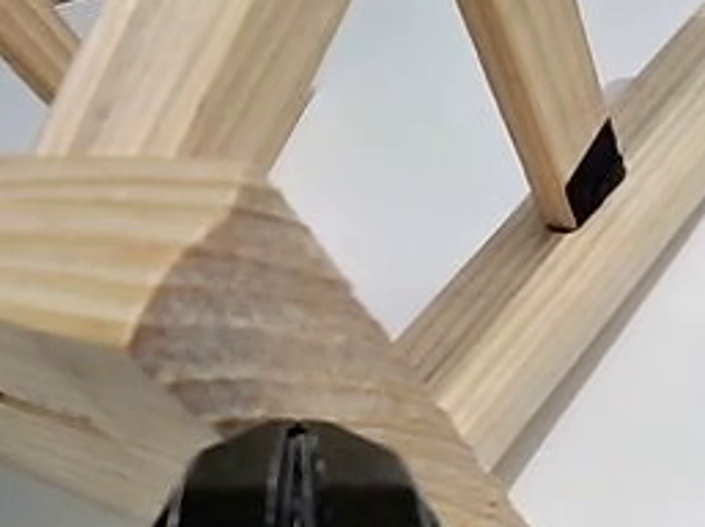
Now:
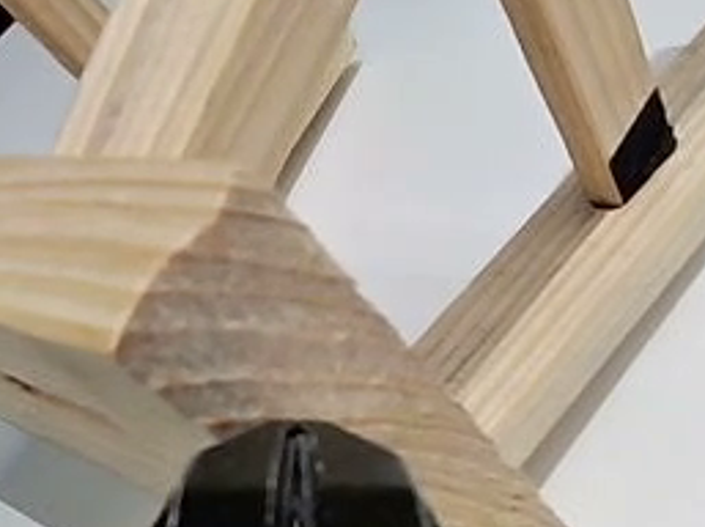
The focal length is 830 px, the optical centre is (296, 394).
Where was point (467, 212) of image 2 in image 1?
hidden
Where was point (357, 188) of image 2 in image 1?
hidden
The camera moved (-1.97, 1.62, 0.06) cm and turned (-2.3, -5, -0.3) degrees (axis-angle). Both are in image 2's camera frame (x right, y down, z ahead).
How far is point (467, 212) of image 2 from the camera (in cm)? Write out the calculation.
In image 1: hidden, so can't triangulate
Estimated depth ≈ 28.3 cm
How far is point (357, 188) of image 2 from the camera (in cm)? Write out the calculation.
In image 1: hidden, so can't triangulate
Estimated depth ≈ 32.6 cm
